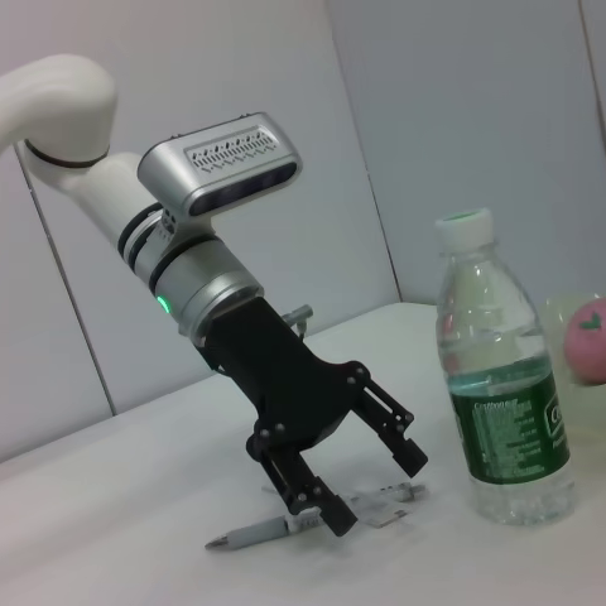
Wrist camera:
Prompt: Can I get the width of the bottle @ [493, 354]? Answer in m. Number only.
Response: 0.056

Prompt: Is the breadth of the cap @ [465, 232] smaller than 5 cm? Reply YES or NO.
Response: YES

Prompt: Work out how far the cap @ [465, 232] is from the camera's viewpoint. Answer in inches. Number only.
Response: 15.9

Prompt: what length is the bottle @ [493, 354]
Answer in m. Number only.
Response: 0.178

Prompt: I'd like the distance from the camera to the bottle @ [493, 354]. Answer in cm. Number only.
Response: 40.9

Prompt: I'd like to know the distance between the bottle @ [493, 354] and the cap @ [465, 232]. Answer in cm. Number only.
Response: 6.7

